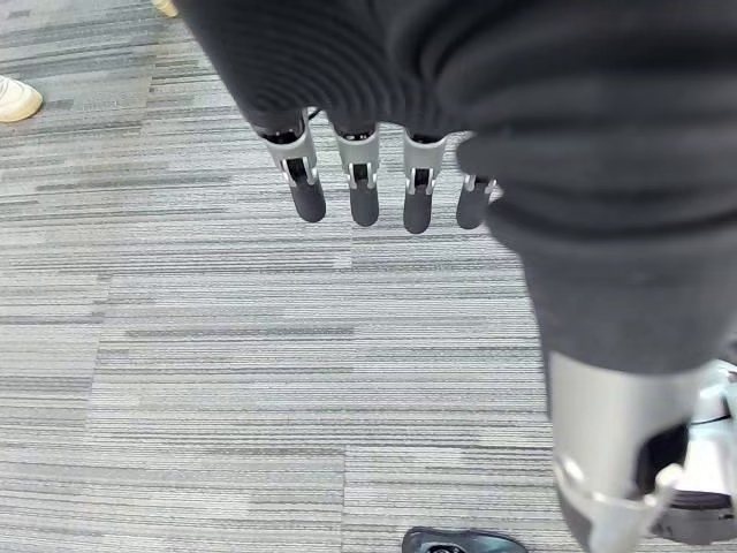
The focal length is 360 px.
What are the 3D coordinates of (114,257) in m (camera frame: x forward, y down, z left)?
(0.641, -0.070, 0.464)

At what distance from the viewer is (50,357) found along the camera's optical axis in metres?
0.610

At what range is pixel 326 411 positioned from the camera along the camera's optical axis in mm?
554

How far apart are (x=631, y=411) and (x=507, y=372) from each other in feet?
1.684

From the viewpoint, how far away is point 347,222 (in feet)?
2.023

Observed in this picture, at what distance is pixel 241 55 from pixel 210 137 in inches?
28.22

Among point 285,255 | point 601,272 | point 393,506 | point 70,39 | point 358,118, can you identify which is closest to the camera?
point 601,272

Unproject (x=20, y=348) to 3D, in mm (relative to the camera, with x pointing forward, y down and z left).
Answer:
(619, 88, 614)

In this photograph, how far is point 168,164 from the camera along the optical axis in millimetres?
674

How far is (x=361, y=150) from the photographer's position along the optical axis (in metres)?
0.151

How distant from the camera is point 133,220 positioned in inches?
25.74

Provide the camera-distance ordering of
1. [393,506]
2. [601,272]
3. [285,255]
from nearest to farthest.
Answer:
[601,272] < [393,506] < [285,255]

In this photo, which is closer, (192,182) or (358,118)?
(358,118)

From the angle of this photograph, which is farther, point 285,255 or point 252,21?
point 285,255

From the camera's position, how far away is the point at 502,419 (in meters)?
0.529

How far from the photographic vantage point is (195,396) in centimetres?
57.5

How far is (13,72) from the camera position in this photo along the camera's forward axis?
2.547 feet

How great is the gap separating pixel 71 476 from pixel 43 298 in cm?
30.8

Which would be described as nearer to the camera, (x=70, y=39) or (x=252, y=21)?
(x=252, y=21)

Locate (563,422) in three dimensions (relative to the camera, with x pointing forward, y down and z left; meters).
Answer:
(0.071, 0.024, -0.037)

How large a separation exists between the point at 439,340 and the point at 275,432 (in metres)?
0.289

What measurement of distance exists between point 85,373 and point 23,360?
0.408 feet

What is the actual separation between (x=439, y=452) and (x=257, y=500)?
0.917 feet
